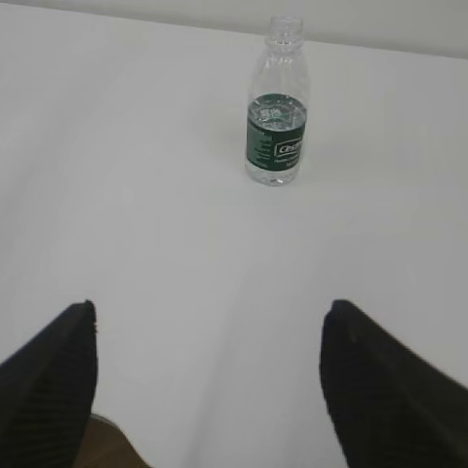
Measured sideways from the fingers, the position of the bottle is 7 cm to the right.
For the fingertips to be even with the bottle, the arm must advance 35 cm.
